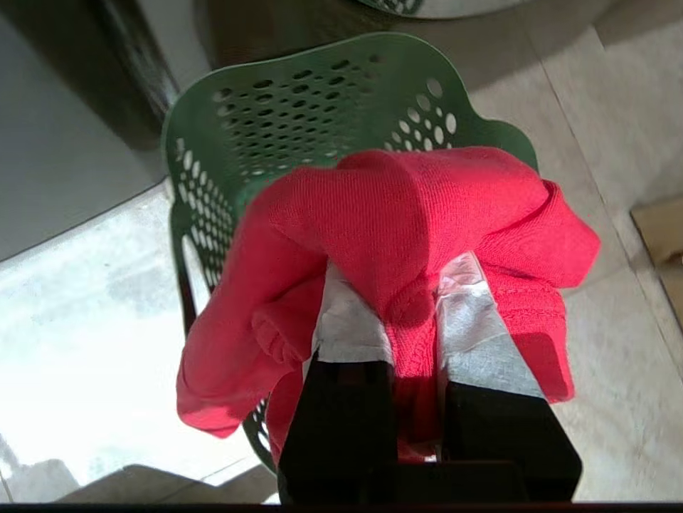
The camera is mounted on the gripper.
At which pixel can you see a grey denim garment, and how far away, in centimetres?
grey denim garment not found
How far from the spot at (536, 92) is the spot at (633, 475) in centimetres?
71.9
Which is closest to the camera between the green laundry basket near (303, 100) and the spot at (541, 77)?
green laundry basket near (303, 100)
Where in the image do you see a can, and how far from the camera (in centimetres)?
not in frame
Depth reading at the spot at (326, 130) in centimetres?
56.3
